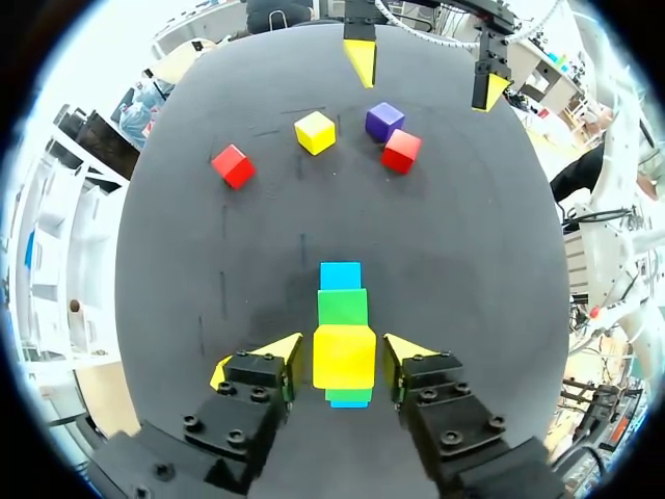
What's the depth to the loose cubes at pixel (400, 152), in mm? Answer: Its depth is about 187 mm.
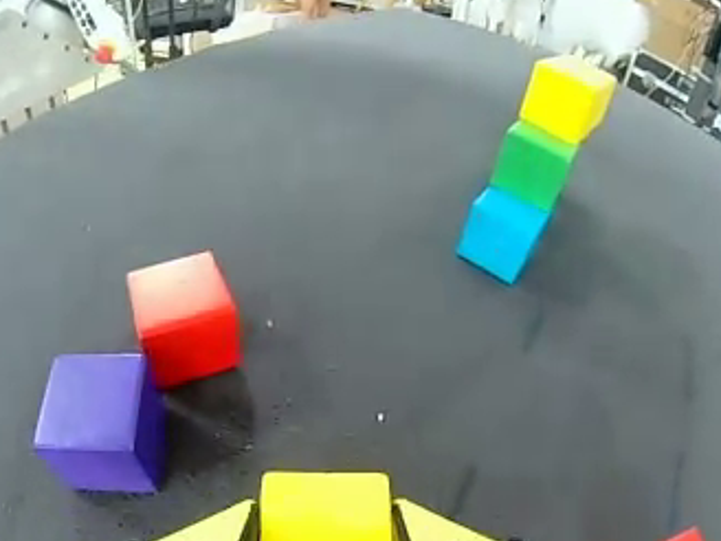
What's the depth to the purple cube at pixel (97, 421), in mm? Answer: Its depth is about 100 mm.
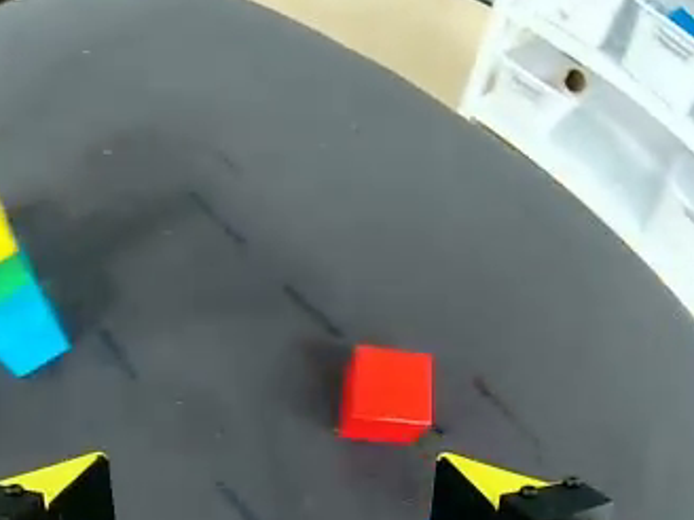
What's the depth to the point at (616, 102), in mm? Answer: Its depth is about 1712 mm.
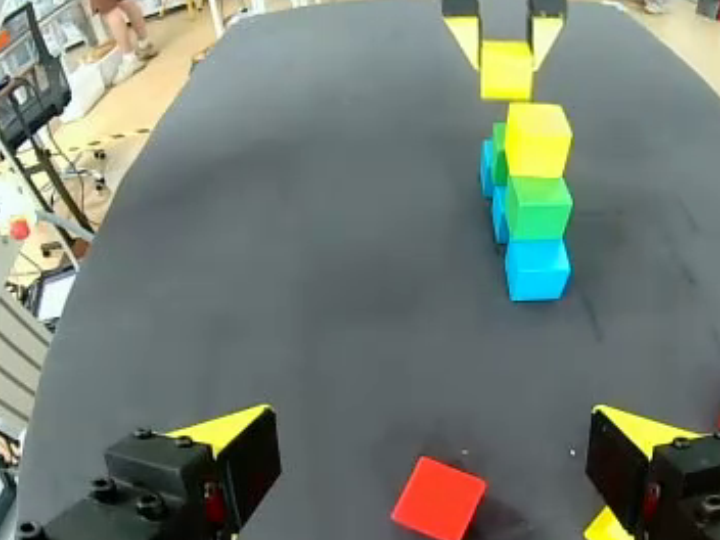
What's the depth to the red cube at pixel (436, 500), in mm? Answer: Its depth is about 156 mm.
